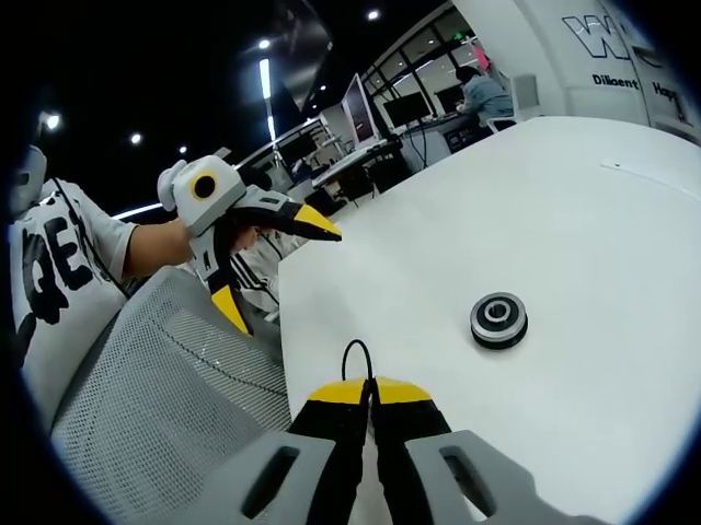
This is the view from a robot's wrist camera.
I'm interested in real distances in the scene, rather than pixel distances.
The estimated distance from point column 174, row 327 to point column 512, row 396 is 0.30 meters.
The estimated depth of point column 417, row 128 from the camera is 1.94 meters.
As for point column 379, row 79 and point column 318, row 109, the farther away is point column 318, row 109.
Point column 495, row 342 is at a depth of 0.13 meters.
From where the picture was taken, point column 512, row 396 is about 0.10 meters away.
